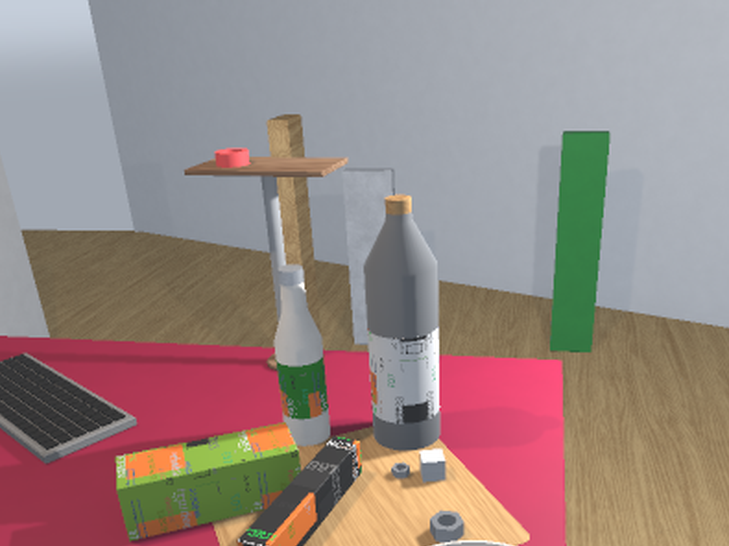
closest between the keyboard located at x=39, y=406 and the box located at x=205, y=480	the box
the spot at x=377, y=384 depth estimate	90 cm
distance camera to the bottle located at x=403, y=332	86 cm
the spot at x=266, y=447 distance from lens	81 cm
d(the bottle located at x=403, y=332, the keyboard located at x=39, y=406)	56 cm
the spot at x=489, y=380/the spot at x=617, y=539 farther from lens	the spot at x=617, y=539
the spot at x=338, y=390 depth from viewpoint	108 cm
